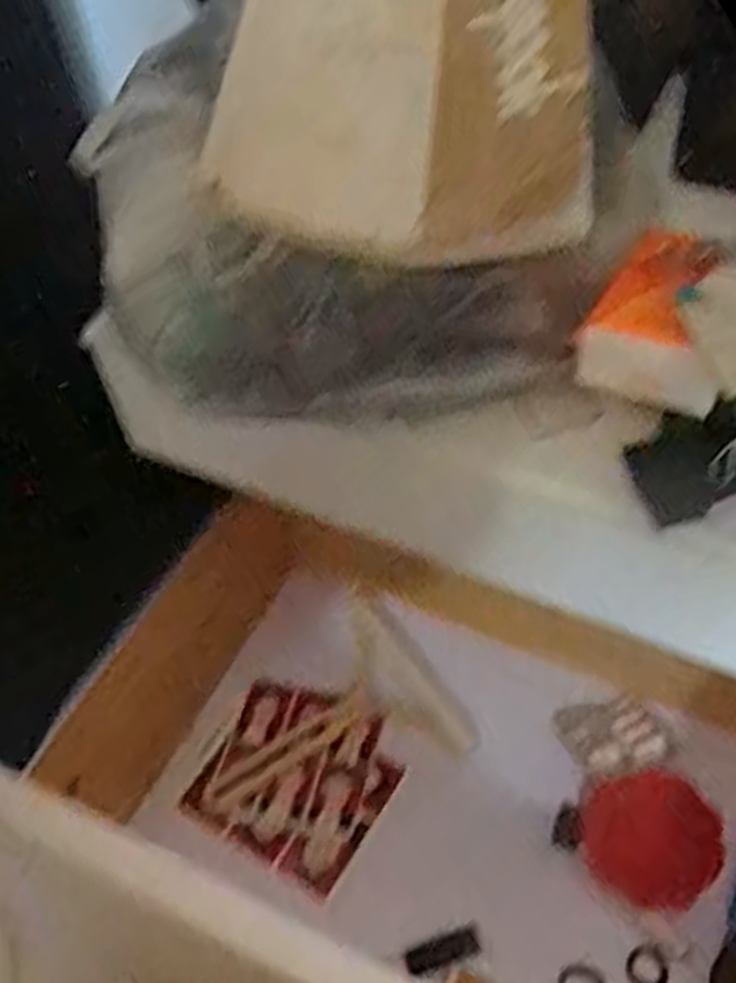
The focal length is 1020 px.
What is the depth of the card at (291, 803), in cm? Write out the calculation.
Edge pixels: (339, 692), (242, 849)
Physical size ≈ 10.5 cm
Size in the image = √((339 − 242)² + (849 − 692)²) = 185 px
Distance from the camera = focal length × physical size ÷ size in the image = 1020 × 10.5 ÷ 185 = 57.9 cm
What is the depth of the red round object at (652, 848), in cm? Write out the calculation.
Edge pixels: (581, 842), (724, 842)
Physical size ≈ 7.6 cm
Size in the image = 724 − 581 = 143 px
Distance from the camera = focal length × physical size ÷ size in the image = 1020 × 7.6 ÷ 143 = 54.2 cm
